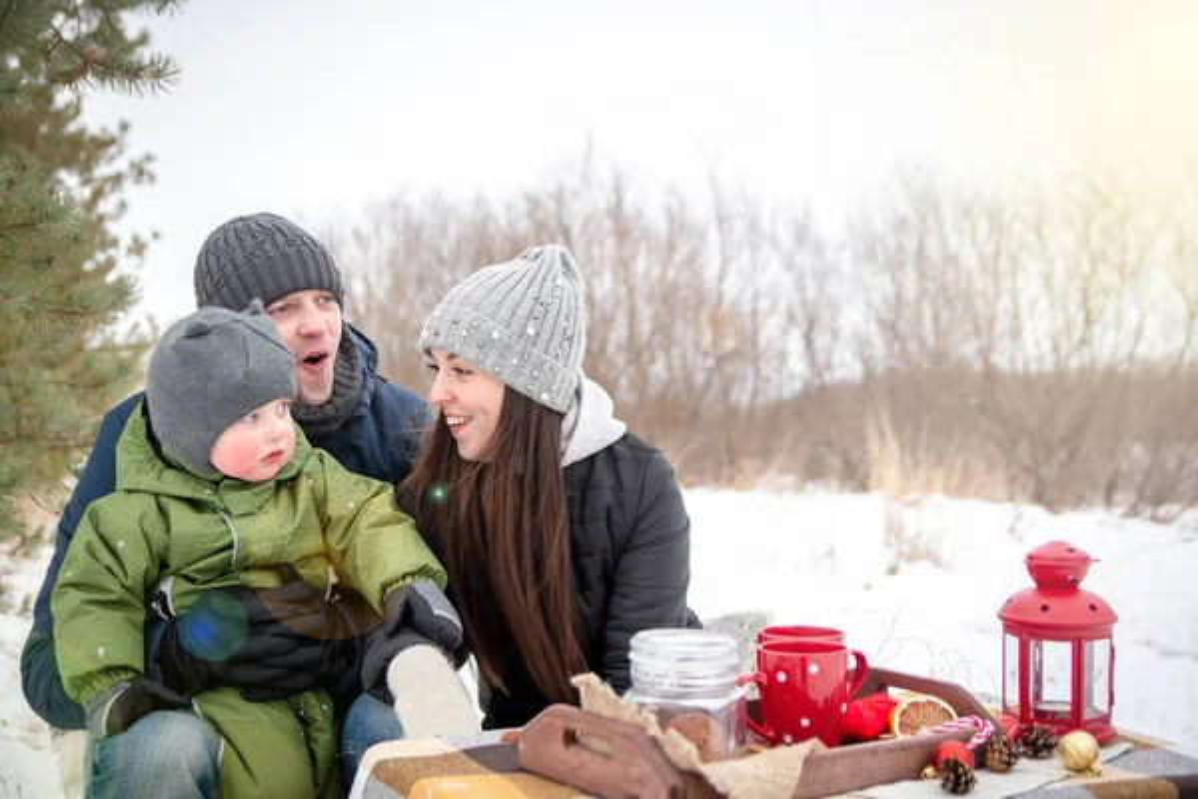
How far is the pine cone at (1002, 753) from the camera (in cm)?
146.8
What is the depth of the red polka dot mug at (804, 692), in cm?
156.0
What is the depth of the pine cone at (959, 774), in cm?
137.3
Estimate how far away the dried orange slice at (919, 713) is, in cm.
162.0
